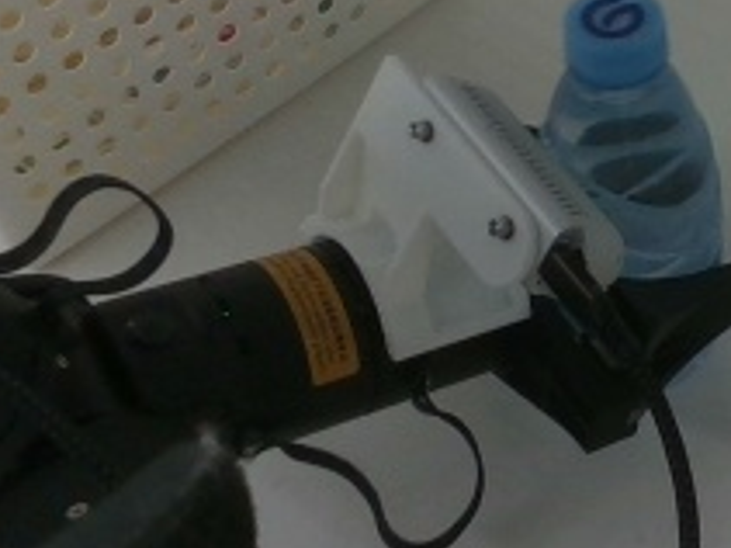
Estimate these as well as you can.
I want to know how far the yellow sticker @ (x=313, y=320) is from the camera. -> 46.1 centimetres.
Of the two, the point at (x=230, y=81) and the point at (x=119, y=355), which is closest to the camera? -> The point at (x=119, y=355).
Relative to the camera, is the point at (x=573, y=258) farther off than the point at (x=545, y=133)? -> Nope.
What is the distance between the camera and the point at (x=164, y=220)? -> 61.8 centimetres.
Distance between the yellow sticker @ (x=313, y=320) and the point at (x=573, y=258) please -> 7.8 centimetres.
The point at (x=528, y=365) — depth? -> 49.9 centimetres.
Is the point at (x=386, y=362) at less than 70 centimetres from the camera? -> Yep.
